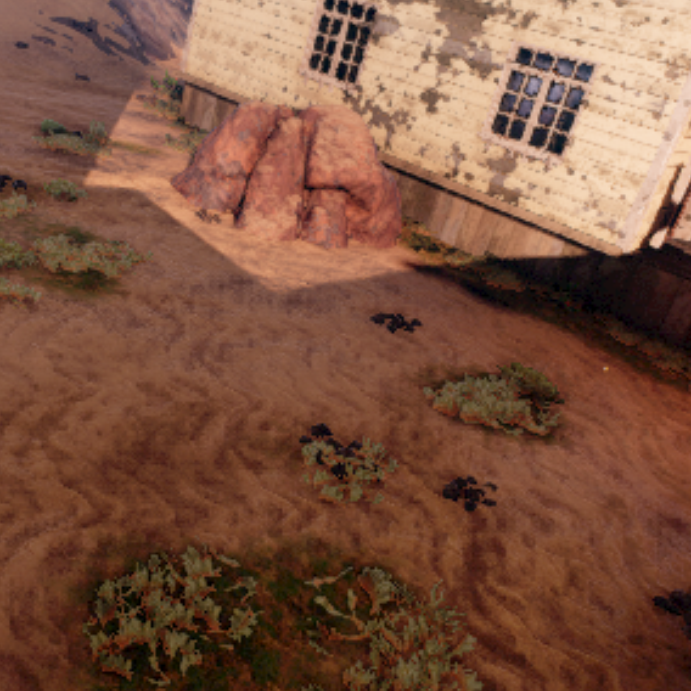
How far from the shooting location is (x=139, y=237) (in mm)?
9365

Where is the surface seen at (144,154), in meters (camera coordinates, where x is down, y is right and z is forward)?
(-3.37, -3.54, 13.13)

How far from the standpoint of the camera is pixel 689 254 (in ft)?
41.6

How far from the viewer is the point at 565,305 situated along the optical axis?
1118 cm

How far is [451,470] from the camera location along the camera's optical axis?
21.7ft

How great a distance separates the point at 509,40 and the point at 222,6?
6432 millimetres

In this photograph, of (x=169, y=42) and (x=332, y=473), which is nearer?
(x=332, y=473)

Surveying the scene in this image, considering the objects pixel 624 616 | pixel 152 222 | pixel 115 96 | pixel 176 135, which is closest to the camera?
pixel 624 616

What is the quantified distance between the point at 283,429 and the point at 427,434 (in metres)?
1.38

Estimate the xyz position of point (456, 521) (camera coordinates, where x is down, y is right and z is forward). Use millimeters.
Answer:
(1270, 784, 5948)

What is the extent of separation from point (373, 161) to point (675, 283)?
14.8ft

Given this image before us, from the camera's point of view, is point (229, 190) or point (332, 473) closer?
point (332, 473)

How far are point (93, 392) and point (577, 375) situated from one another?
5.73 metres

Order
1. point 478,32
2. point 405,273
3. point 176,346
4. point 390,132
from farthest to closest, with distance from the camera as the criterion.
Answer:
1. point 390,132
2. point 478,32
3. point 405,273
4. point 176,346

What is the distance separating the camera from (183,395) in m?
6.34

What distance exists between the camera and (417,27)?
12.8 meters

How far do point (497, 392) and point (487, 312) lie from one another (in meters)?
2.70

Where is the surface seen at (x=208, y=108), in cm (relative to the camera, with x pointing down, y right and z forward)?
(-511, -297, 1612)

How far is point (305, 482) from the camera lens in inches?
228

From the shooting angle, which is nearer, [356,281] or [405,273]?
[356,281]

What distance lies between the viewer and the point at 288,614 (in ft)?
15.0

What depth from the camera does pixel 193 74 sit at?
1606 centimetres

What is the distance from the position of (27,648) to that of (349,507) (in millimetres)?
2468
